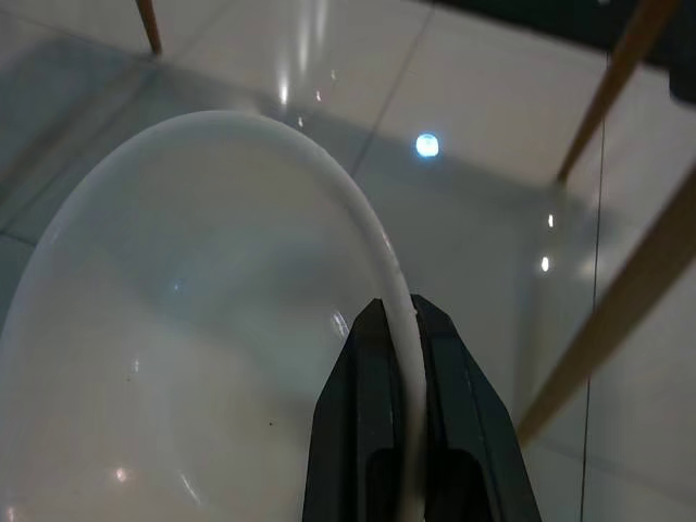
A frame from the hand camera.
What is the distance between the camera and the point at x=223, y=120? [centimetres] Approximately 10.8 centimetres.
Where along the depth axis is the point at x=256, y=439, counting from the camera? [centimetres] Approximately 13.2 centimetres.
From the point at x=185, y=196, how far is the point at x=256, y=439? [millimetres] Approximately 76 millimetres.
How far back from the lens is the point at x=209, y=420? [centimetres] Approximately 13.7 centimetres.
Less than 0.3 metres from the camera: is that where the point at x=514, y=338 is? No.
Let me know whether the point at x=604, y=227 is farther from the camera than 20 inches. Yes.
